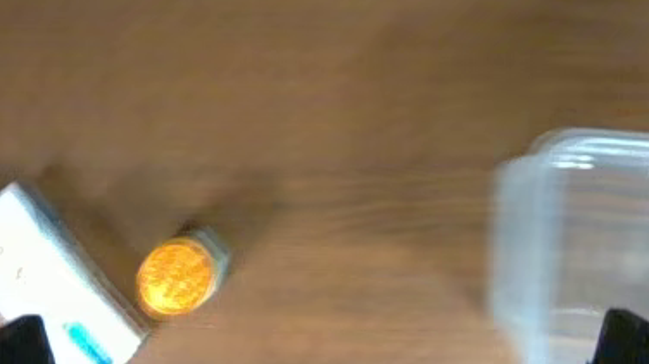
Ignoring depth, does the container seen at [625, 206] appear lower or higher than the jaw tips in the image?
Higher.

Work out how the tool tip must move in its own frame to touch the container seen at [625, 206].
19.3 cm right, then 12.3 cm down, then 23.7 cm forward.

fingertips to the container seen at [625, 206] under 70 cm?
Yes.

